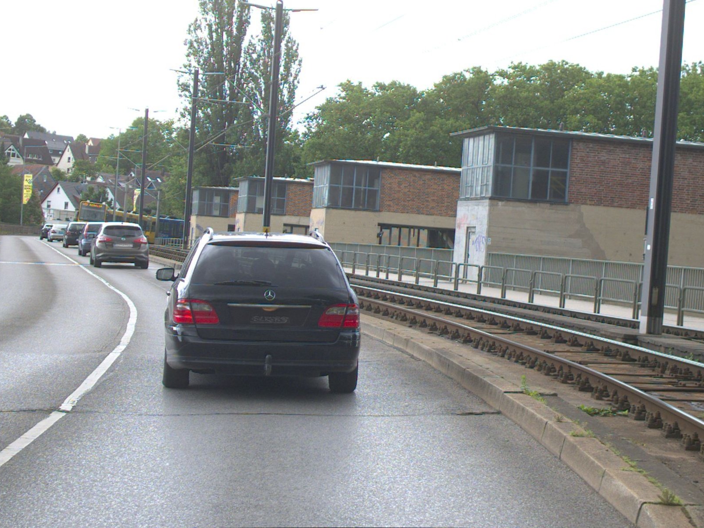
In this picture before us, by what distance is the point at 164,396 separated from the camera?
12989 millimetres

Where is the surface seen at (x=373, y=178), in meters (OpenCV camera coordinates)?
(1.11, -4.47, 79.18)

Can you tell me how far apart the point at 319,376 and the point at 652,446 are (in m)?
2.99

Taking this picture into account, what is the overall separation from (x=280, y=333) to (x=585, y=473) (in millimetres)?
3683

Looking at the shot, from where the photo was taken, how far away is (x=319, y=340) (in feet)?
41.3

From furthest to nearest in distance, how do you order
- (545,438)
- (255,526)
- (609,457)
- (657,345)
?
(657,345) → (545,438) → (609,457) → (255,526)

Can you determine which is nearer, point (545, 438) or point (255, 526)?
point (255, 526)

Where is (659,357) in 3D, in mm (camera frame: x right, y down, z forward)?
(3618, 1092, 17778)

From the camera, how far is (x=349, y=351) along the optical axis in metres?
12.6

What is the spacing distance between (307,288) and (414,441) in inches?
79.3

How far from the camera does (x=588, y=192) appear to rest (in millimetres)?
52721

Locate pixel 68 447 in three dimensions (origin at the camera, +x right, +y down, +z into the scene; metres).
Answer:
(-1.89, 1.21, 10.02)

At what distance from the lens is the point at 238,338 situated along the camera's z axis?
12462 millimetres

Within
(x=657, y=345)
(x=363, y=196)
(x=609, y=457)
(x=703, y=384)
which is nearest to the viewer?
(x=609, y=457)

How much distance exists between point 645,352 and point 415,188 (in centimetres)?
6124

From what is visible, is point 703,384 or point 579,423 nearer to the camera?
point 579,423

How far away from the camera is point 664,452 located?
35.7ft

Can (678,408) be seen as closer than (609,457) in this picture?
No

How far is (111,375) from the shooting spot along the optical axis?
14278 millimetres

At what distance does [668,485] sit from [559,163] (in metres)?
48.5

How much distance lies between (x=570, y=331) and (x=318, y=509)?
44.6 feet

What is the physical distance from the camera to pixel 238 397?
13243mm

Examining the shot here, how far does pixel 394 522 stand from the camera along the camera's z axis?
26.3 ft
